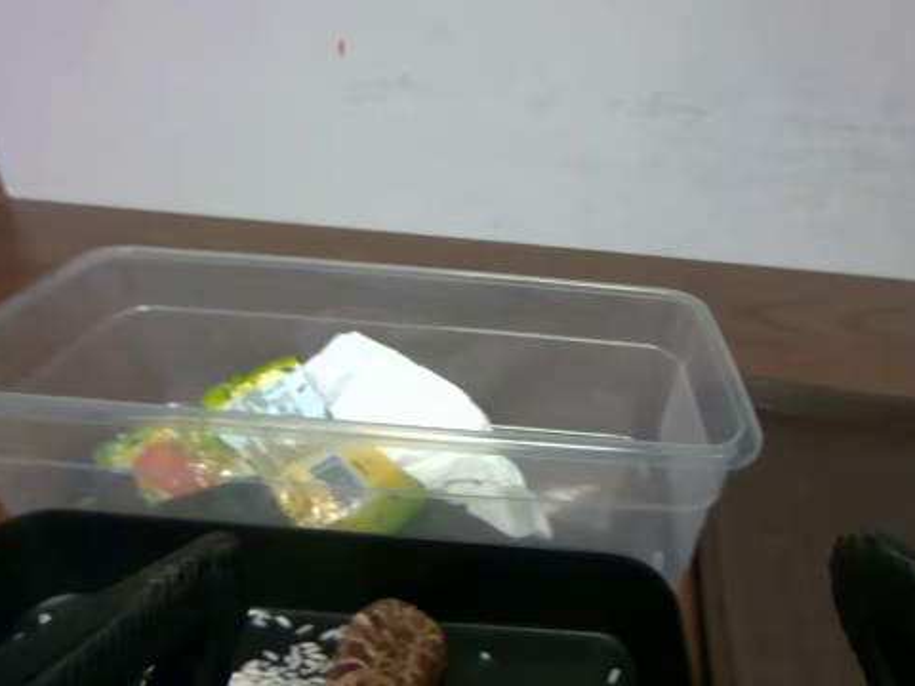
Give the distance from the end effector fingertips to the black tray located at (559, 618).
[a] 0.121 metres
[b] 0.188 metres
-> b
